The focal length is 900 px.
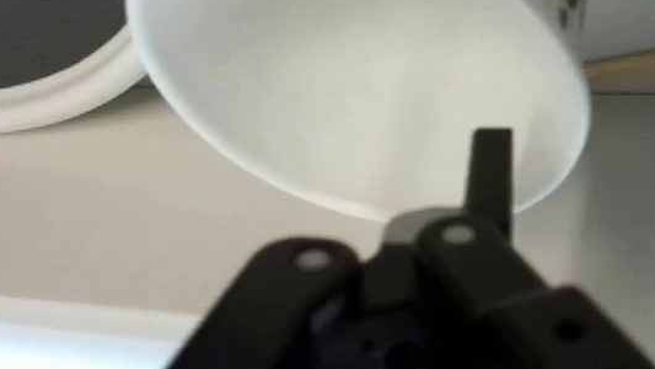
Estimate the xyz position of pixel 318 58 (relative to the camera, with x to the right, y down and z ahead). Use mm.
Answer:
(-2, -28, 202)

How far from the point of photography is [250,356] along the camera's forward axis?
0.10 meters

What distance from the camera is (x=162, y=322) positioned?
1.077ft

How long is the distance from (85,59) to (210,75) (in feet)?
0.57

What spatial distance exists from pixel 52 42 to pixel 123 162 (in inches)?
2.13

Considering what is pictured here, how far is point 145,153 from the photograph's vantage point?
1.230 feet

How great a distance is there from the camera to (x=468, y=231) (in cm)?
12.2

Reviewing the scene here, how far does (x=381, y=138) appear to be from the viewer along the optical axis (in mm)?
206

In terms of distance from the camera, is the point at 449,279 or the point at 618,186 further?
the point at 618,186

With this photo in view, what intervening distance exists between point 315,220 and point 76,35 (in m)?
0.11

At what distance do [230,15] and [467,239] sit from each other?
0.09 metres

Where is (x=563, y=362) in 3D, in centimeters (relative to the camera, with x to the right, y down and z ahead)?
(2.3, 1.8, 8.9)

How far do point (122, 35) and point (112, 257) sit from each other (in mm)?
80

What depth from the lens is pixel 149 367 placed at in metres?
0.35

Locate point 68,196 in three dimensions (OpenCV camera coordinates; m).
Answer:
(-0.097, 0.003, 0.376)

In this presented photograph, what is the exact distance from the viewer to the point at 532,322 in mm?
95

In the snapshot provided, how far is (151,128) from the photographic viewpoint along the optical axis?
15.03 inches

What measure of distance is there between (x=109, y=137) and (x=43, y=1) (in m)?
0.07

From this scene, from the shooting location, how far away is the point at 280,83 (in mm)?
200
